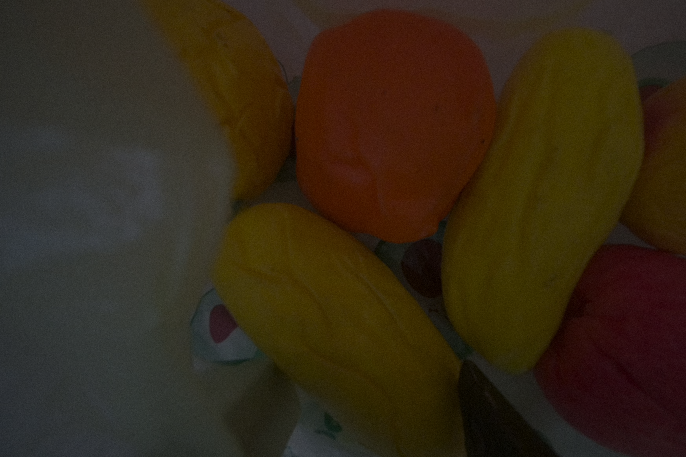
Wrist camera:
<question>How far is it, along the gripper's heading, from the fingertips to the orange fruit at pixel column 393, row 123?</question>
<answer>2.3 cm</answer>
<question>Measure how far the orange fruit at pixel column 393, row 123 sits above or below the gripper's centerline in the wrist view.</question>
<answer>7.7 cm up</answer>
